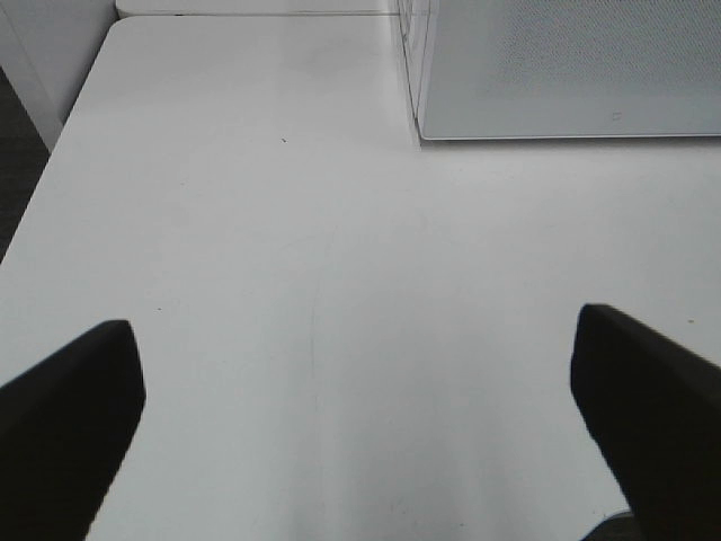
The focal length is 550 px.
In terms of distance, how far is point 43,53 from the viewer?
1.735 feet

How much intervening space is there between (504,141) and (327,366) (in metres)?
0.294

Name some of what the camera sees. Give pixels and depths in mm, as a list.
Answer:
- table (338, 227): 475 mm

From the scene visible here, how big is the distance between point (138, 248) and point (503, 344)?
0.298m

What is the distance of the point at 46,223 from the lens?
18.56 inches

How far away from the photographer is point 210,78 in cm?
60.4

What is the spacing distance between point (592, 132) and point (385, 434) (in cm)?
34.4

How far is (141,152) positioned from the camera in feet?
1.737

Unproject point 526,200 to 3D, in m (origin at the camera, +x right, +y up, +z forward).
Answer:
(0.150, 0.041, 0.498)

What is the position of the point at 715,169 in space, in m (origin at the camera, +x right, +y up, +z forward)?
(0.334, 0.071, 0.525)

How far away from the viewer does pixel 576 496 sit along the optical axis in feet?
1.122

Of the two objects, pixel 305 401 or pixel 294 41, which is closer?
pixel 305 401

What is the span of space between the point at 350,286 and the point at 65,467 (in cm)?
34.5

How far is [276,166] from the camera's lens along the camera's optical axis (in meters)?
0.521

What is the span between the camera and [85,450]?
0.100 meters

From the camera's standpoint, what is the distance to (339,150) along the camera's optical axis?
0.536 meters

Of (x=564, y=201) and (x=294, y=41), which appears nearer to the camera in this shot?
(x=564, y=201)
